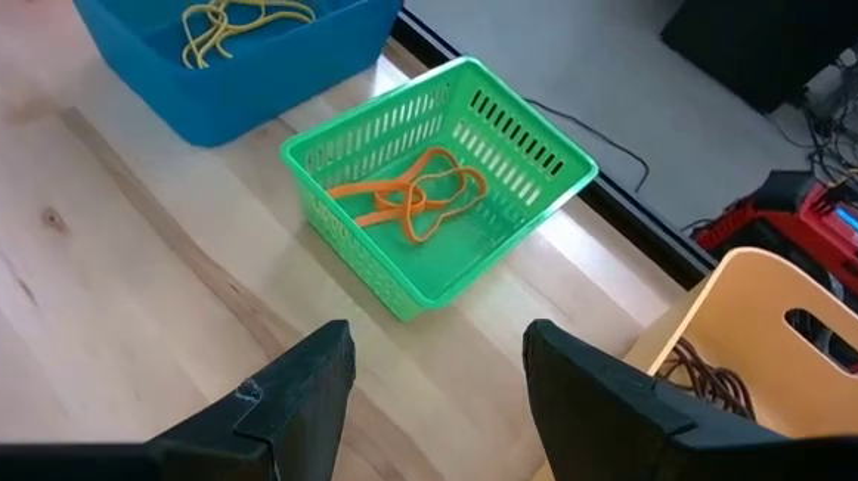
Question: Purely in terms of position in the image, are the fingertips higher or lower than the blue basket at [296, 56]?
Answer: The fingertips are lower in the image.

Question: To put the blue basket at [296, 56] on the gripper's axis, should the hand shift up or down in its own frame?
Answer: Move the gripper up.

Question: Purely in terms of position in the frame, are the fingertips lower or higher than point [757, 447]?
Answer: The fingertips are higher in the frame.

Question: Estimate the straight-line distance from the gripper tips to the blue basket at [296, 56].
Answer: I'd put it at 234 mm.

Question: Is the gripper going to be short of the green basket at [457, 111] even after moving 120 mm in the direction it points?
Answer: yes

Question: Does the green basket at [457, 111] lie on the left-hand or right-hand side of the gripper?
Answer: right

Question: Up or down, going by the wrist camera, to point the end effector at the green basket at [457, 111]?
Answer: Should be up.

